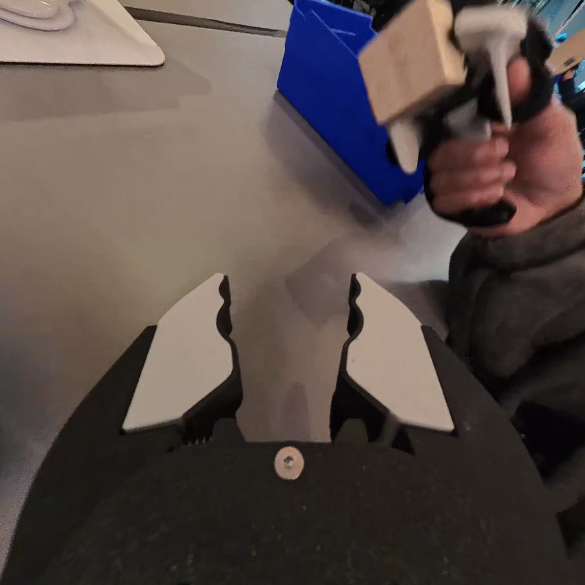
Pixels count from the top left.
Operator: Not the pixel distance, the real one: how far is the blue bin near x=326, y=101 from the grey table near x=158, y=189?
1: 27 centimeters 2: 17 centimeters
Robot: 1
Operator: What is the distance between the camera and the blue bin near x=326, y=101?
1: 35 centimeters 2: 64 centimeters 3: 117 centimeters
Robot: 1
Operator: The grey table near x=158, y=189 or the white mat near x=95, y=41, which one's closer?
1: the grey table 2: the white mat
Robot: 1
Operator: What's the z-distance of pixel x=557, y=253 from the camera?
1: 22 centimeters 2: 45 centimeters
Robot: 1
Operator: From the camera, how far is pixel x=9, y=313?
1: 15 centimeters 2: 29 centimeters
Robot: 1
